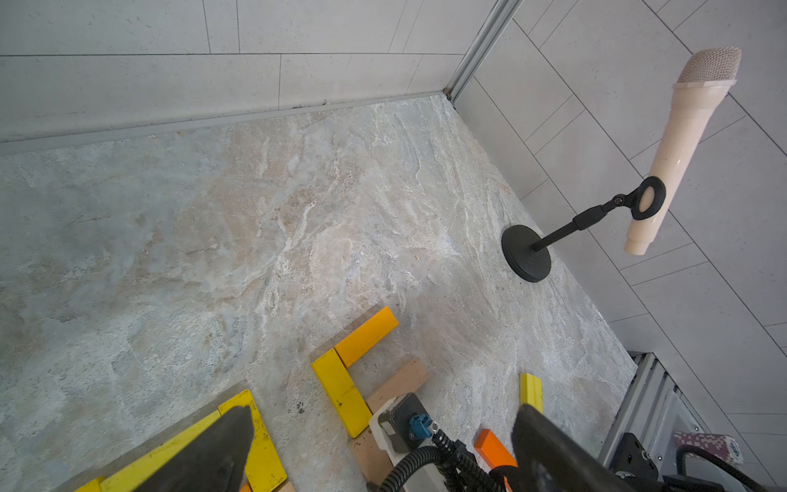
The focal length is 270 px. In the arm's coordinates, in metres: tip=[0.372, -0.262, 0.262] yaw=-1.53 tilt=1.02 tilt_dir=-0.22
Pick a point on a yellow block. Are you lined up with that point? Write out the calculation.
Yellow block: pixel (348, 402)
Going straight down, the gripper lands at: (294, 417)
Offset right in the image ≈ 0.056 m
Offset up in the image ≈ 0.015 m
Image right, in the arm's axes = (cos(yaw), sin(yaw)) = (cos(-1.53), sin(-1.53)) = (0.041, -0.999)
Image up, in the arm's axes = (-sin(yaw), cos(yaw)) = (0.999, 0.041)
Move = offset right * image right + offset up * image up = 0.056 * (0.041, -0.999) + 0.015 * (0.999, 0.041) = (0.017, -0.055) m
New position = tip + move = (0.372, -0.262) + (0.017, -0.055) = (0.389, -0.317) m
Distance to move = sqrt(0.017^2 + (-0.055)^2) = 0.058 m
Lined up (within 0.02 m)? 0.058 >= 0.02, so no
